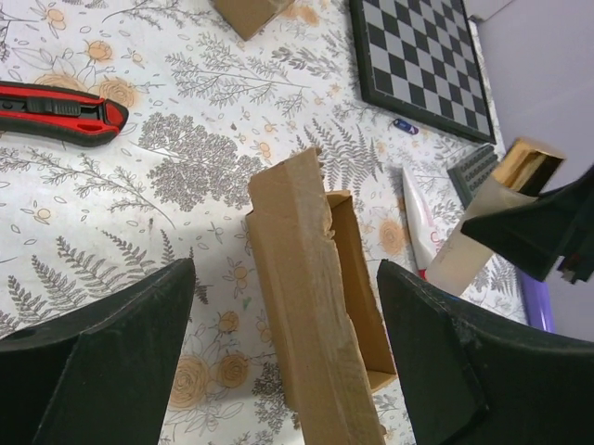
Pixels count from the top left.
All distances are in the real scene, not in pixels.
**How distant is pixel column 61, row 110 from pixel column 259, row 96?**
7.5 inches

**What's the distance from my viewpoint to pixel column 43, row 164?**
10.2 inches

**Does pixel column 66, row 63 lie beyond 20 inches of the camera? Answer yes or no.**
no

